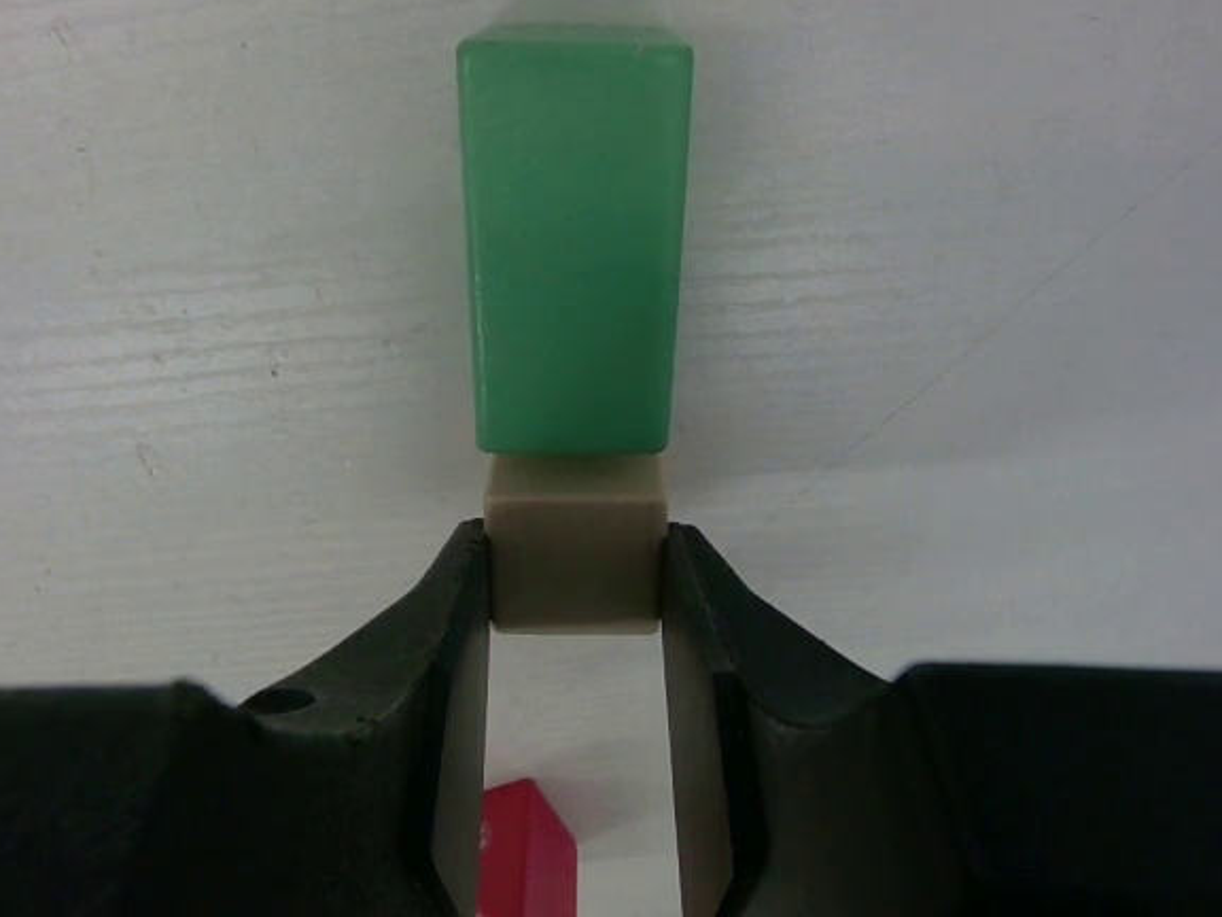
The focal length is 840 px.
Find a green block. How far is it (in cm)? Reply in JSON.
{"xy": [573, 111], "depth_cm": 10.4}
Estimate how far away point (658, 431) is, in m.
0.126
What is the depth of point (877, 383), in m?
0.156
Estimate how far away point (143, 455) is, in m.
0.161
